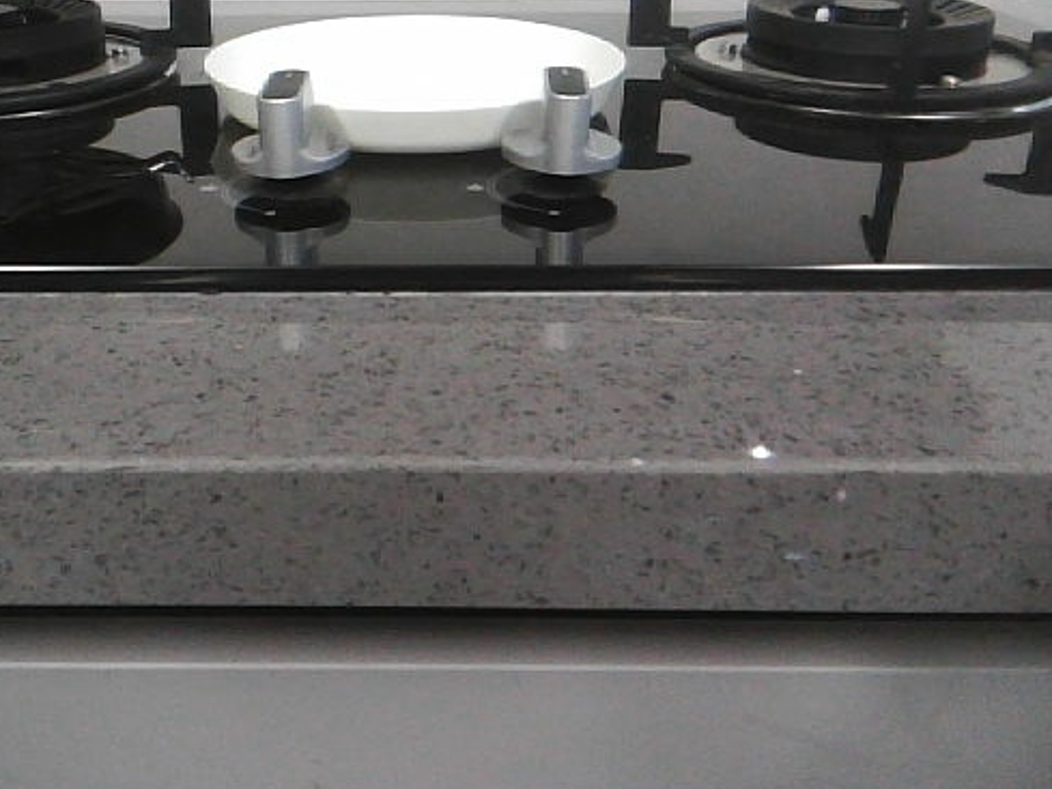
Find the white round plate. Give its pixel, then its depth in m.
(491, 65), 0.537 m
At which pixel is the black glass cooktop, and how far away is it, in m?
(360, 147), 0.397 m
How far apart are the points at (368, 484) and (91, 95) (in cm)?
30.2
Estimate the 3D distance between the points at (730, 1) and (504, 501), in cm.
64.4
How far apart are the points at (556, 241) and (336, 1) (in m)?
0.481
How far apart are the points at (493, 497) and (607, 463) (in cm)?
2.6
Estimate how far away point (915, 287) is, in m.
0.308
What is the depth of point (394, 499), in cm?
23.6
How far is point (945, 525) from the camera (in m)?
0.237
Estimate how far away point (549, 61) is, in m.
0.517
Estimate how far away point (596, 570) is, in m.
0.242
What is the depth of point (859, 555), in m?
0.239
